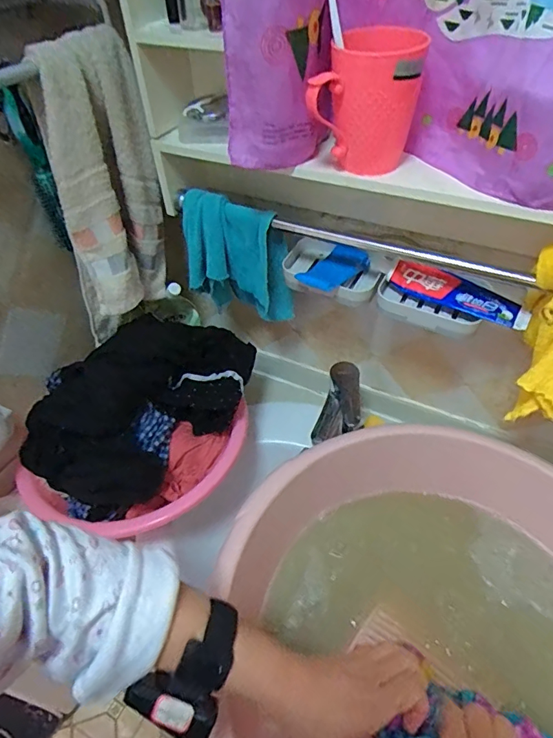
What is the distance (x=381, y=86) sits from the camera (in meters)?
0.420

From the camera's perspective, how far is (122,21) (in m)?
0.480

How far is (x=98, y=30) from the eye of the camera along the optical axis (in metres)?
0.509

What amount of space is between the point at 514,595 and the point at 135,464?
1.627 ft

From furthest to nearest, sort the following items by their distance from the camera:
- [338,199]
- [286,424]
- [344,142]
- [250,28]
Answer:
[286,424] → [338,199] → [344,142] → [250,28]

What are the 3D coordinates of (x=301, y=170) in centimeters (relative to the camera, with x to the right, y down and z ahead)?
(2.7, -21.6, 50.1)

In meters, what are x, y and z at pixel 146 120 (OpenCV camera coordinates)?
(-0.155, -0.298, 0.553)

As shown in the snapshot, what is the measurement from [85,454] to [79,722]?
0.930m

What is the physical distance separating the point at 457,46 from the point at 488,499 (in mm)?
511

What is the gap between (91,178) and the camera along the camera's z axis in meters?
0.525

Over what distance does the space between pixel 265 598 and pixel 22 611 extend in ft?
1.062

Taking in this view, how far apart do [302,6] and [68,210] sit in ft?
1.053

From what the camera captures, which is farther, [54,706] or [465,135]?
[54,706]

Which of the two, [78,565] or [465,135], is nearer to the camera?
[78,565]

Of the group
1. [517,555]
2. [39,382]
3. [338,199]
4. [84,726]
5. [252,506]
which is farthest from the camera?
[84,726]

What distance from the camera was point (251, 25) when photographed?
40.0 cm

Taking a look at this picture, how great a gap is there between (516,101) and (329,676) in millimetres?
487

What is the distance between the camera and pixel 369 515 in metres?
0.614

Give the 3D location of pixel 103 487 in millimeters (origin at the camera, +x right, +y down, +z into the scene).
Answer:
(-231, 158, 614)

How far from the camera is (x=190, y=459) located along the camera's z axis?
669mm

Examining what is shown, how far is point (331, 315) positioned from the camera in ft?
2.497

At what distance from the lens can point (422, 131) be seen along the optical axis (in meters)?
0.504

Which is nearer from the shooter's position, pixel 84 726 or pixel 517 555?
pixel 517 555
